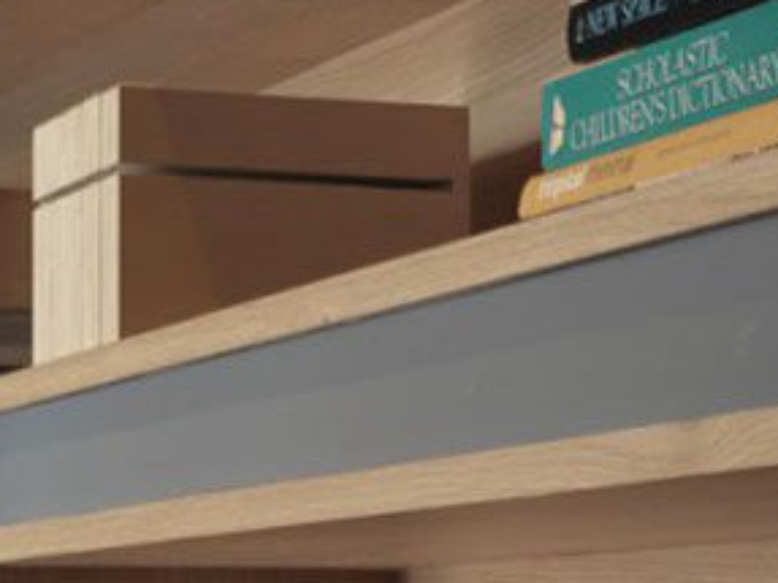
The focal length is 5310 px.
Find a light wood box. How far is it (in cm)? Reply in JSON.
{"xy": [226, 204], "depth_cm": 299.8}
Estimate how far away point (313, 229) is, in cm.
302.3
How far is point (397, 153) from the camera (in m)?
3.039
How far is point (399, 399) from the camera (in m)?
2.557
